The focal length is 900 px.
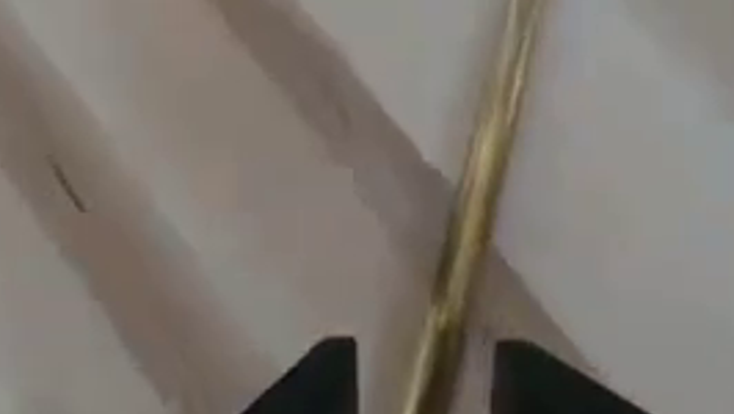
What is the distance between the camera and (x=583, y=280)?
0.498 ft

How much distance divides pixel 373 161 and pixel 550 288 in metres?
0.04

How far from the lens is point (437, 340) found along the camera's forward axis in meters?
0.15

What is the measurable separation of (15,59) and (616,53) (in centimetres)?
11.1

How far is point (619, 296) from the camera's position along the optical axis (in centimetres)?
15.0

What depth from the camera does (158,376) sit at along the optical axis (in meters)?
0.16

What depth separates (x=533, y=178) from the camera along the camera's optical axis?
0.509ft

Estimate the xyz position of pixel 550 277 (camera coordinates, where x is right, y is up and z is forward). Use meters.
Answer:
(0.031, -0.012, 0.153)

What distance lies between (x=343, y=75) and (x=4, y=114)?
65mm

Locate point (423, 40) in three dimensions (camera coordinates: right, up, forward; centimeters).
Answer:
(1.0, 3.0, 16.1)

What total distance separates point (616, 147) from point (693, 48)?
21 mm

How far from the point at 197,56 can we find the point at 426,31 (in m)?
0.04

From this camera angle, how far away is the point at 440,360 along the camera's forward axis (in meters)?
0.15

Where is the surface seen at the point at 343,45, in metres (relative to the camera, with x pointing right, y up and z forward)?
(-0.004, 0.029, 0.163)

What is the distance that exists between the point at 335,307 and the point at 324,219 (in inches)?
0.61

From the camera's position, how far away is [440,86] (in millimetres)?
159

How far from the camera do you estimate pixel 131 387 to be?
159 millimetres

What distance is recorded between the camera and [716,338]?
0.15m
